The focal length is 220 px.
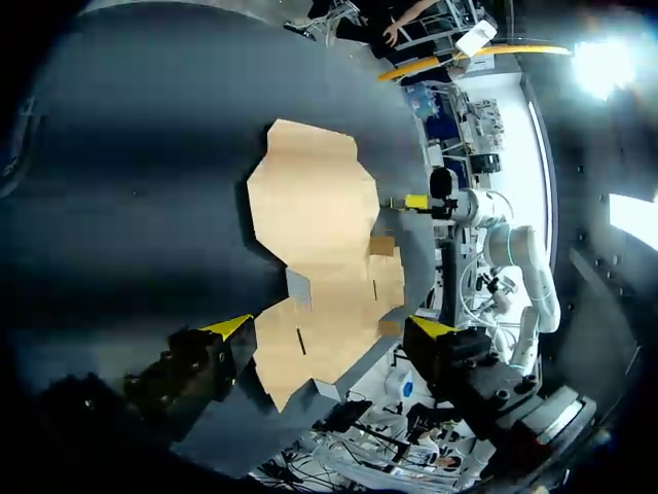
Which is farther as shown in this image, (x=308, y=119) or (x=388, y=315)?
(x=388, y=315)

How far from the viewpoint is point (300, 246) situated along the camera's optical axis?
26.9 centimetres

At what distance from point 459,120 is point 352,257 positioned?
4.482 metres

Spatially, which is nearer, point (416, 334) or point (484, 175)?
point (416, 334)

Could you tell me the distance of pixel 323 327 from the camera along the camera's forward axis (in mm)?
297

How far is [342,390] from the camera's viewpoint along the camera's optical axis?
13.24 inches

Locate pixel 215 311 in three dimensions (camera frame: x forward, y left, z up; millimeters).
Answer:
(185, 114, -69)

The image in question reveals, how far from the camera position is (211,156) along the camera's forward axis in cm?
18.2

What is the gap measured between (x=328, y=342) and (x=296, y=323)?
0.251ft

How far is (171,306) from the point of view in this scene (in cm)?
15.1

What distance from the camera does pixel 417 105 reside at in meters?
2.886

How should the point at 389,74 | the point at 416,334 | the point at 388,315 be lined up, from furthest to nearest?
1. the point at 389,74
2. the point at 388,315
3. the point at 416,334

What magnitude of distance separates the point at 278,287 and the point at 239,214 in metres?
0.095

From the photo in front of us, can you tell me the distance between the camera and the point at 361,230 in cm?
37.1

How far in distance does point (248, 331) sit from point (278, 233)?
0.524ft

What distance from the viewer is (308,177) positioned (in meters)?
0.279

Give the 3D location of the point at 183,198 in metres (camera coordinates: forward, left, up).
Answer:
(0.163, 0.135, 0.040)

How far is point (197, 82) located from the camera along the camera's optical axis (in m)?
0.156

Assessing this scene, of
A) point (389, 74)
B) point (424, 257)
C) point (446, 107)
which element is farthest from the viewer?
point (446, 107)

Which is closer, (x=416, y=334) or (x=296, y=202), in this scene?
(x=416, y=334)

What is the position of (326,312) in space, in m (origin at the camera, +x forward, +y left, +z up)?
(0.303, 0.006, -0.103)

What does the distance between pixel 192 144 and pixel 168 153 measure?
2.8 cm

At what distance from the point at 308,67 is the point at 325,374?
1.656 ft
